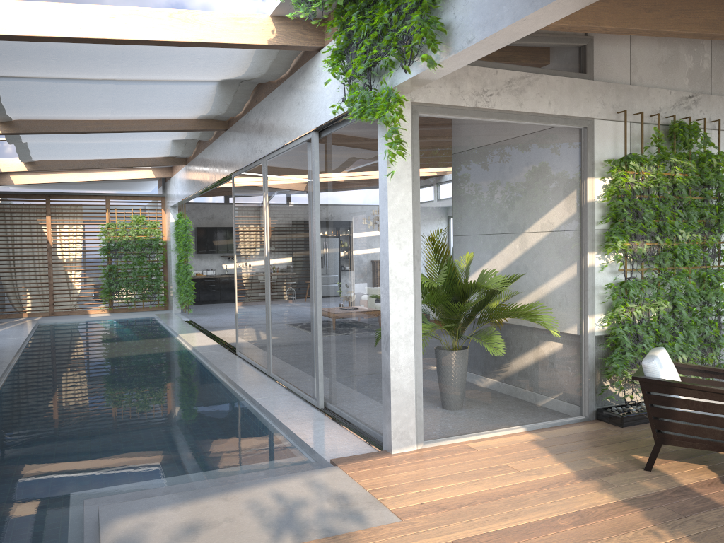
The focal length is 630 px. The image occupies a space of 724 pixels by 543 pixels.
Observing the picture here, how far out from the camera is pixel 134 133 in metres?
10.0

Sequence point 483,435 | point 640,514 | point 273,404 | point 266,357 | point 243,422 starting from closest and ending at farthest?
1. point 640,514
2. point 483,435
3. point 243,422
4. point 273,404
5. point 266,357

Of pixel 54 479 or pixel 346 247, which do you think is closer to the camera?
pixel 54 479

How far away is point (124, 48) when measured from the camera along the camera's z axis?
578 cm

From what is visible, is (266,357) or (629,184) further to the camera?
(266,357)

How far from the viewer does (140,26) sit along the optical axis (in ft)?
16.8

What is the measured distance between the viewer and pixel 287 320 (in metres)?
7.10

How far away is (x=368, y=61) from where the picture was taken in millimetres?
4444

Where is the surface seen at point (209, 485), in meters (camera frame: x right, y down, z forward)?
(-1.07, 1.50, 4.40)

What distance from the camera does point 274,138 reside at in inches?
287

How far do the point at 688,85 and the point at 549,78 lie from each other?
1.71 meters

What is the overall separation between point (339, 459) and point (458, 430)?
1.03 metres

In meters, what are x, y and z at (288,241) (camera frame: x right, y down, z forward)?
(-0.81, -0.33, 6.96)

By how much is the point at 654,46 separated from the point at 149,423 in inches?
232

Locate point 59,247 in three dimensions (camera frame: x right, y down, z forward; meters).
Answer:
(-7.72, -0.61, 16.02)

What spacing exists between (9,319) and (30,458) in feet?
38.8

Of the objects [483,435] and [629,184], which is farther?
[629,184]

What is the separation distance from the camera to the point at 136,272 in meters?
16.5

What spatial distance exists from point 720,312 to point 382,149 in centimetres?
375

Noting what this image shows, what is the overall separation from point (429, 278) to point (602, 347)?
6.38 feet

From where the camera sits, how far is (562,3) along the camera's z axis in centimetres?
299

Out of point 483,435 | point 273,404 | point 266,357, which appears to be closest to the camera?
point 483,435

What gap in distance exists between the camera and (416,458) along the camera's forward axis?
462 cm
